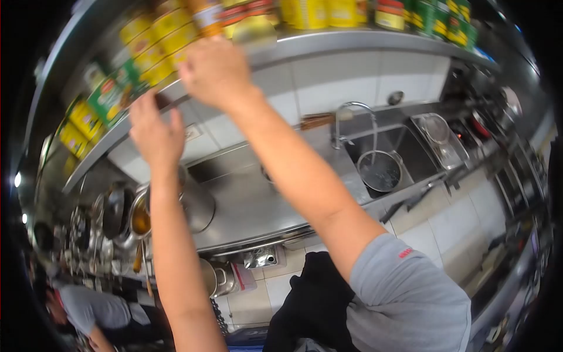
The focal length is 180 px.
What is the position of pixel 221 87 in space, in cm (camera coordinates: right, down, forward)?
(-8.9, -12.9, 21.4)

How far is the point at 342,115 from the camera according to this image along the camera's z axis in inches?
28.35

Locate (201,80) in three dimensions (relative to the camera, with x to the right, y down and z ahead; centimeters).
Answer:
(-12.0, -14.3, 20.7)

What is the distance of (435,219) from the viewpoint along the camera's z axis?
46.74 inches

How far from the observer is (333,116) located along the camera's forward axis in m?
0.750

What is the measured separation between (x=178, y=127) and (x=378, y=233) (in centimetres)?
37.2

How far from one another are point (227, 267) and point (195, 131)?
0.920m

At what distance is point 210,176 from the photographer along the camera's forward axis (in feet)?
3.496

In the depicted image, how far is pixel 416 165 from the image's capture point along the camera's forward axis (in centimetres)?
184.3

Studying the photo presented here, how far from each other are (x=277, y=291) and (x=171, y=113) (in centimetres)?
140.6

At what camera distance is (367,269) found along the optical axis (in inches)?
7.70

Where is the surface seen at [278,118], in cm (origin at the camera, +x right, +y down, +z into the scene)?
(-1.0, -8.9, 25.1)

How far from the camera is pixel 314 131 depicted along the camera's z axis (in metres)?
0.831

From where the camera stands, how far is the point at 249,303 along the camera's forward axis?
121.4 centimetres

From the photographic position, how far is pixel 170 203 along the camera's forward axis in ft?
0.784

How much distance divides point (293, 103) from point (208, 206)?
1.977 feet
